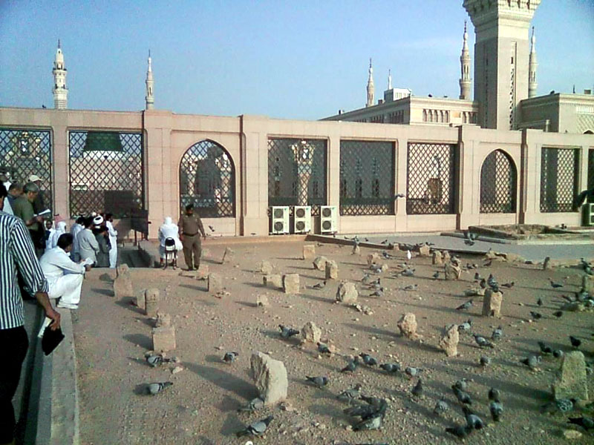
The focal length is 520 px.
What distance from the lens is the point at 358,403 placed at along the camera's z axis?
3.83 meters

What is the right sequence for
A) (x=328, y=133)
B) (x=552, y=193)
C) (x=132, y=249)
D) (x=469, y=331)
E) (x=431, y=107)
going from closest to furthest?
(x=469, y=331)
(x=132, y=249)
(x=328, y=133)
(x=552, y=193)
(x=431, y=107)

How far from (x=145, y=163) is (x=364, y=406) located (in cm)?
1237

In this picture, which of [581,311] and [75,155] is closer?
[581,311]

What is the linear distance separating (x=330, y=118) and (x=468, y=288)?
50.8 metres

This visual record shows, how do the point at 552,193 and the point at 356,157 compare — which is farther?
the point at 552,193

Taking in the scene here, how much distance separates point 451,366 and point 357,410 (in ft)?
4.63

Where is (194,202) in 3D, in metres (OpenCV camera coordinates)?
(-3.08, -0.59, 15.77)

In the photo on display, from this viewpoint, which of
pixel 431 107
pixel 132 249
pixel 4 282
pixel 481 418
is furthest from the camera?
pixel 431 107

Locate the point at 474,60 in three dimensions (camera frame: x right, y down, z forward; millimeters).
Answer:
(15174, -13844, 44625)

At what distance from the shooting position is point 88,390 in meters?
4.14

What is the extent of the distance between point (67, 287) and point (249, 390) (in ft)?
9.83

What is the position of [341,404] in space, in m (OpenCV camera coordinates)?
(0.33, 1.35, 3.88)

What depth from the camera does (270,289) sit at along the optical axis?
8.17 metres

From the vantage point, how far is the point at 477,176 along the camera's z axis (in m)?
18.9

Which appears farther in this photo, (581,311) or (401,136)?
(401,136)

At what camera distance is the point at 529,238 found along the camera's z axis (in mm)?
15227

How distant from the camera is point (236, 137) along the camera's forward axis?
1580cm

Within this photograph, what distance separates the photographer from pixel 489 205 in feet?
65.0

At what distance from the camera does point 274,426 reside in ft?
11.6

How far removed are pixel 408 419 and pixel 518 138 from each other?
60.7 ft

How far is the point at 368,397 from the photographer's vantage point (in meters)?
3.87

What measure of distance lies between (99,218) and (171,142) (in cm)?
547
